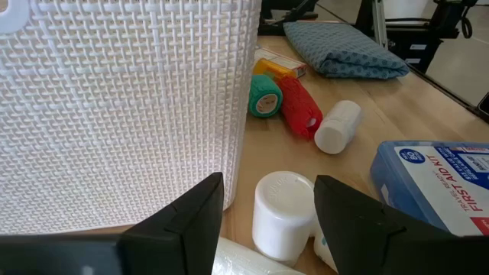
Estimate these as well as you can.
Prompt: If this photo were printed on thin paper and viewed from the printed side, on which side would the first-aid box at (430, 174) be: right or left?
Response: Right.

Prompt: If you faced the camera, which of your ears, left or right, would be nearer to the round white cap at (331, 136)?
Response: Left.

